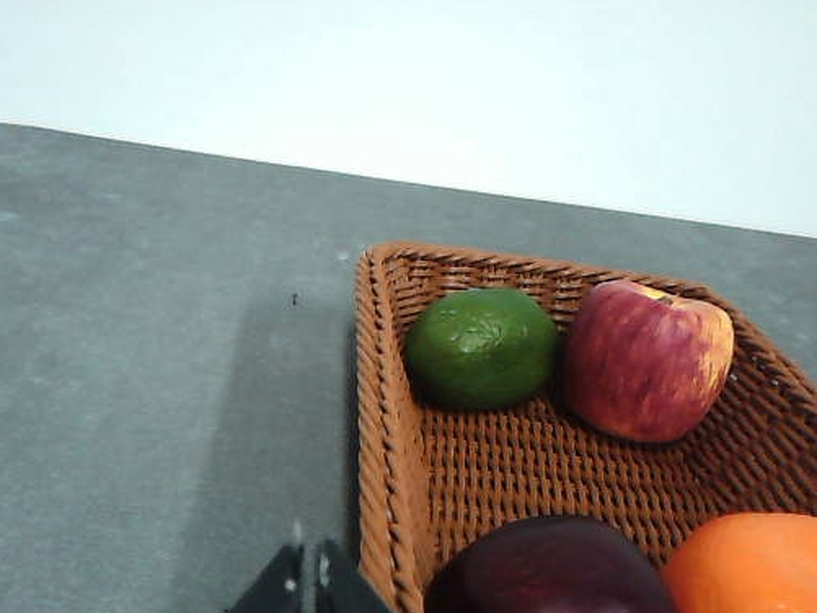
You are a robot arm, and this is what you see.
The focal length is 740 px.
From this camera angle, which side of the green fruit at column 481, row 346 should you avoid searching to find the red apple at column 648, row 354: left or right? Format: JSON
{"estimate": "left"}

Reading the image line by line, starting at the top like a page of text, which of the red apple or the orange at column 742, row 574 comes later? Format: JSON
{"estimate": "the orange"}

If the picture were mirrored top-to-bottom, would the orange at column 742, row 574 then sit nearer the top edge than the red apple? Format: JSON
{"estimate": "yes"}

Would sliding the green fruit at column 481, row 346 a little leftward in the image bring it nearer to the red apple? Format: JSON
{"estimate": "no"}

